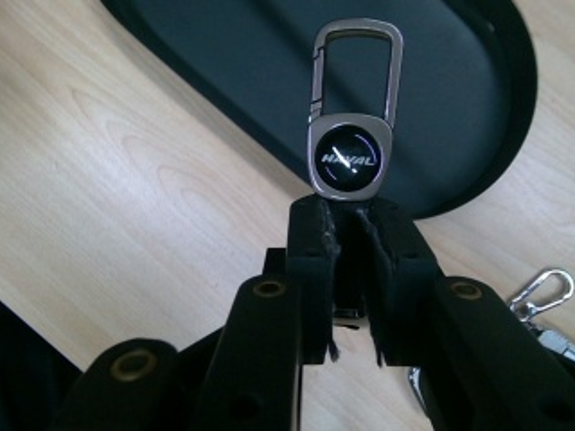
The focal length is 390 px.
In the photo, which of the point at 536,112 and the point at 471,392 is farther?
the point at 536,112

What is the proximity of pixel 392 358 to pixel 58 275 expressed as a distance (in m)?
0.26

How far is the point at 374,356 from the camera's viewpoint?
25.4cm

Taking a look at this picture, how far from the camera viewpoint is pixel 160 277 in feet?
0.86

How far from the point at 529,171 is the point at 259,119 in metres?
0.18

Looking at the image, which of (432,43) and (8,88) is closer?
(432,43)

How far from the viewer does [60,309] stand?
0.885ft

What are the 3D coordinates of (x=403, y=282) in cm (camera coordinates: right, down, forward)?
(2.3, 1.3, 7.5)

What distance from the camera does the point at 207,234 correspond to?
0.26 meters

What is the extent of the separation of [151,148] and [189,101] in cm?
3.9

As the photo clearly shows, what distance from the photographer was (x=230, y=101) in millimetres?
253

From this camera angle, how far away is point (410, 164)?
245mm

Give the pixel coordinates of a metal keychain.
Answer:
(351,153)

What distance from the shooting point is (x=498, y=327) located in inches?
2.37

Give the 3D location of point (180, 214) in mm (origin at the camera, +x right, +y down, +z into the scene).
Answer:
(-69, -1, 261)

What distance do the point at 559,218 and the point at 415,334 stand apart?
0.22 meters

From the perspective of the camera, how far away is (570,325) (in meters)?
0.24

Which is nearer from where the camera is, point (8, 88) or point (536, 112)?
point (536, 112)
